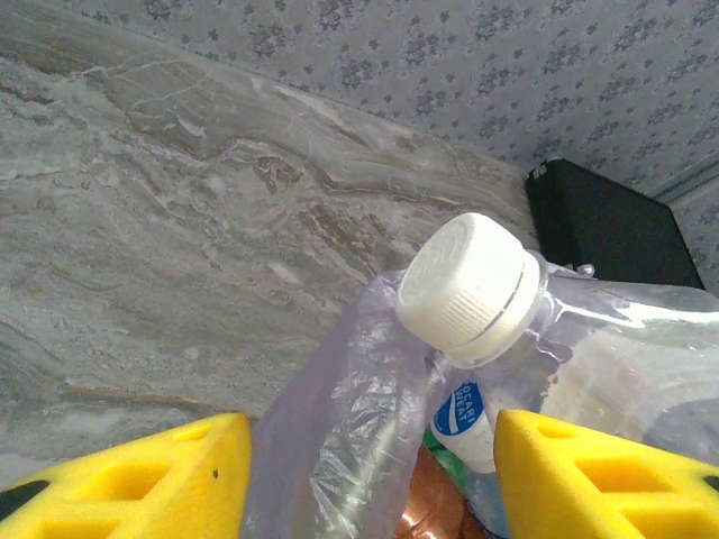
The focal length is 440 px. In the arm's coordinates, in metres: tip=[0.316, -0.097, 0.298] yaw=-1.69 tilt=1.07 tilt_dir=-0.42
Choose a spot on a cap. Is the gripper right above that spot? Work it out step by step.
Cap: pixel (472, 286)
Going straight down, the gripper lands at: (182, 504)
Offset right in the picture ≈ 0.032 m
Offset up in the picture ≈ 0.044 m
Picture right, in the arm's axes = (cos(yaw), sin(yaw)) = (cos(-1.69), sin(-1.69)) = (-0.119, -0.993)
Picture up, in the arm's axes = (-sin(yaw), cos(yaw)) = (0.993, -0.119)
Move = offset right × picture right + offset up × picture up = 0.032 × (-0.119, -0.993) + 0.044 × (0.993, -0.119) = (0.040, -0.037) m
Goal = tip + move = (0.316, -0.097) + (0.040, -0.037) = (0.356, -0.134) m
Distance to move = √(0.040² + (-0.037)²) = 0.054 m
Lined up (within 0.02 m)? 0.054 ≥ 0.02, so no
